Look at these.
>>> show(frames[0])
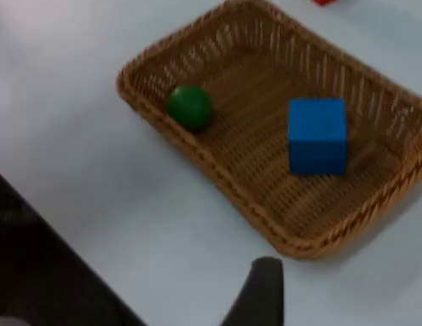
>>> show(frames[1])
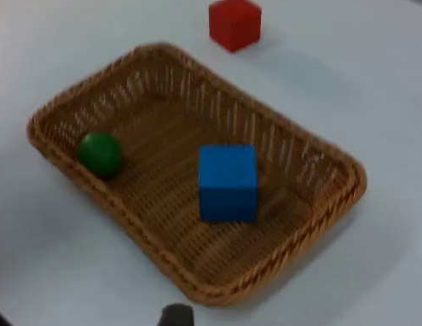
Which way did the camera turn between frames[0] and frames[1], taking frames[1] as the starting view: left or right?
Left.
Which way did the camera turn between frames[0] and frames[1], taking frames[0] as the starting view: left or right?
Right.
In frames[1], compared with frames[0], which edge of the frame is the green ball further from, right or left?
Right.
